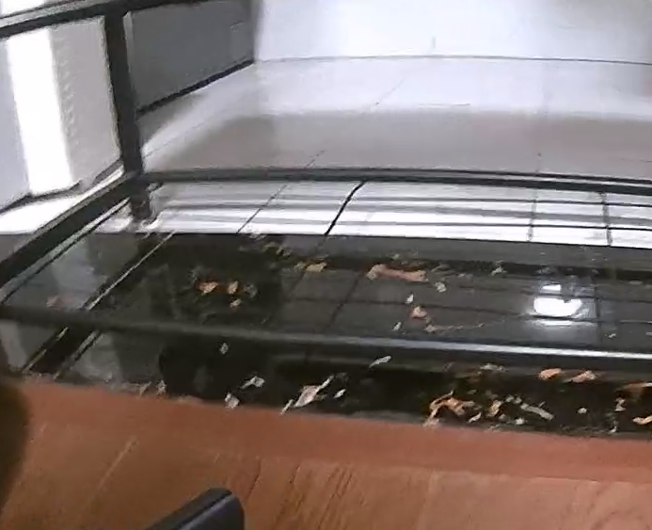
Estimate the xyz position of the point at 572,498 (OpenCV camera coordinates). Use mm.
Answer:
(123, 119, 328)

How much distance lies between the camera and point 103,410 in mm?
449

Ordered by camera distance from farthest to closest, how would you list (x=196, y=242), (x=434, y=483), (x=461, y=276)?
1. (x=196, y=242)
2. (x=461, y=276)
3. (x=434, y=483)

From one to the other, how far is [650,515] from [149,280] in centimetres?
47.1

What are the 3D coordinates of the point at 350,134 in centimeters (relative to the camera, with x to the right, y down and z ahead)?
(3.3, -19.8, 105.4)

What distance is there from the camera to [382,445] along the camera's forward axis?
1.272 feet

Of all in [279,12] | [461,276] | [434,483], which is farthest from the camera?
[279,12]

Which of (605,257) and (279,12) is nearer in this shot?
(605,257)

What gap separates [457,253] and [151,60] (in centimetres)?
96.8

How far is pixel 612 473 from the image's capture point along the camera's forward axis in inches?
13.31

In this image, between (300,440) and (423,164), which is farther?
(423,164)

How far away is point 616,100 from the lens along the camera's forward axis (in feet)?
3.814

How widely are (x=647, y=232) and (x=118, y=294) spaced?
1.615ft

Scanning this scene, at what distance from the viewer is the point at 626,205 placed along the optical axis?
67.3 centimetres

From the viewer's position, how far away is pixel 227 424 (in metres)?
0.423

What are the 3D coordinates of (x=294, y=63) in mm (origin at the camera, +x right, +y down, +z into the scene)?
(-90, -503, 1719)

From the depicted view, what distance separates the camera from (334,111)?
118.8 cm

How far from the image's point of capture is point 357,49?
1727 mm

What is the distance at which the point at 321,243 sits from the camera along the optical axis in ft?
2.144

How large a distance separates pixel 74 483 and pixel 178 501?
72mm

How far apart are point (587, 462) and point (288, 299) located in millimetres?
286

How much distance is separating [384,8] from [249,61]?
368mm

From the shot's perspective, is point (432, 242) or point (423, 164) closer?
point (432, 242)
